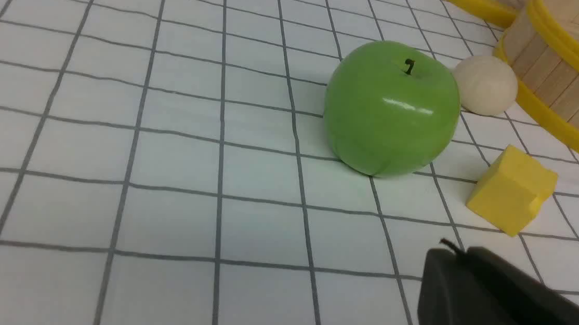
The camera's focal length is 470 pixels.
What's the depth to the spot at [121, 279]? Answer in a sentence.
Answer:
In camera coordinates, the spot at [121, 279] has a depth of 19.7 cm.
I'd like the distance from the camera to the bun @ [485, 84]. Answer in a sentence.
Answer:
The z-distance from the camera to the bun @ [485, 84] is 37.3 cm.
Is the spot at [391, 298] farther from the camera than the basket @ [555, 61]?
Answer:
no
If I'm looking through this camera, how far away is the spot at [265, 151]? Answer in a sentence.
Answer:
The spot at [265, 151] is at a depth of 27.8 cm.
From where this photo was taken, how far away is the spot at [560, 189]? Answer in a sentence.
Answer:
The depth of the spot at [560, 189] is 35.1 cm.
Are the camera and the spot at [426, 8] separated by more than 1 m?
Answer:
no
